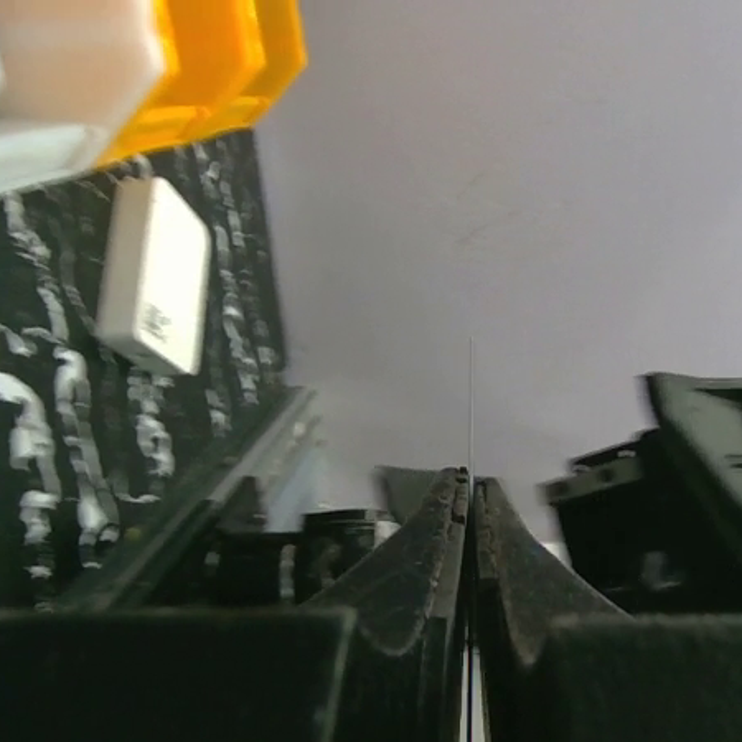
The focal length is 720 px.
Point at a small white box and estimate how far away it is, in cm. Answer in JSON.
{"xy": [150, 320], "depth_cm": 39.6}
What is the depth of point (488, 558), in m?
0.096
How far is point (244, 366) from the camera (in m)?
0.588
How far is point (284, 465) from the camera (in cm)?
66.3
